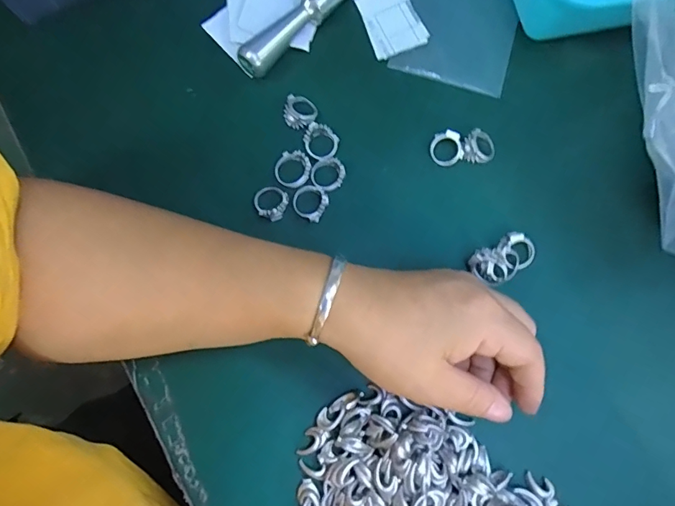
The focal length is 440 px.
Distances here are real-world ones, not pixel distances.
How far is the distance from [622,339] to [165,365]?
28.9cm

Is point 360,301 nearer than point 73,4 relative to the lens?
Yes

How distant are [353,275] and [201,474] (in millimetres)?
149

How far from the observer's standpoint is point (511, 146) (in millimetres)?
305

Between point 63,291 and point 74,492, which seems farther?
point 63,291

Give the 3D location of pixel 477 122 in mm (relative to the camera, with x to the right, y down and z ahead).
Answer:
(97, -90, 307)

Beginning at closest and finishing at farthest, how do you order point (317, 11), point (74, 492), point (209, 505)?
point (74, 492), point (209, 505), point (317, 11)

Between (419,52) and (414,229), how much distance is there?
124mm

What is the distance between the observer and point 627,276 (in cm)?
29.4

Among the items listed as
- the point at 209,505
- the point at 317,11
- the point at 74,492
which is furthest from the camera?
the point at 317,11

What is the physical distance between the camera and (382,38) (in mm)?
310

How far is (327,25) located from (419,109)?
8.9 centimetres

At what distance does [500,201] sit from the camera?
0.303m

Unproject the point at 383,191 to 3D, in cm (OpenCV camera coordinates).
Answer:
(3.1, -4.1, 29.8)

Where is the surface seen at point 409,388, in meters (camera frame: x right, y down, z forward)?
(0.035, 0.067, 0.219)

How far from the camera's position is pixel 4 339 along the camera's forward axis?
0.204m

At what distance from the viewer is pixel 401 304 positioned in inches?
8.49

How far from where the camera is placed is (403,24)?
12.18 inches

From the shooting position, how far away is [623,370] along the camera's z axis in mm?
284

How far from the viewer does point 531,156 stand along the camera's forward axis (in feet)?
0.996

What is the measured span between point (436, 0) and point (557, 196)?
16.3 centimetres

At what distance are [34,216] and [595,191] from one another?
1.090ft

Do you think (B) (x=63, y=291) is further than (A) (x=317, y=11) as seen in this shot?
No
